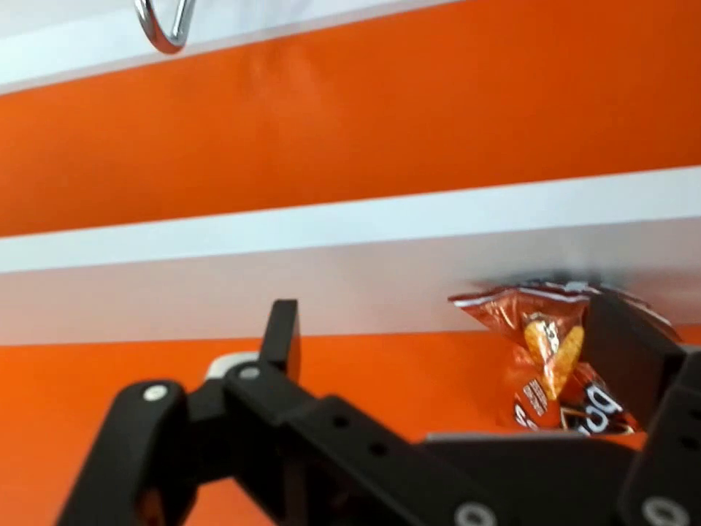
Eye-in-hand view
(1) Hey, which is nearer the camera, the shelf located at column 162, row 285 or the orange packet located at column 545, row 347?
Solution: orange packet
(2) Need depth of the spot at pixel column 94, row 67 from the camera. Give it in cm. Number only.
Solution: 76
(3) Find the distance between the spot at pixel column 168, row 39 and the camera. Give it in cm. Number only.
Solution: 52
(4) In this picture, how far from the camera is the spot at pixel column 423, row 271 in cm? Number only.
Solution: 33
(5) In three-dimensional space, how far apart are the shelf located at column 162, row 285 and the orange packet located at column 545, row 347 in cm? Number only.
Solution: 26
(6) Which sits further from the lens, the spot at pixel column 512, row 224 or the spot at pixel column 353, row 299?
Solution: spot at pixel column 353, row 299
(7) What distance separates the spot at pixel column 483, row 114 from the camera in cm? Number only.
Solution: 55
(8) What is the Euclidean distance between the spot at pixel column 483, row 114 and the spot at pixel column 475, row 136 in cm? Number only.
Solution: 3
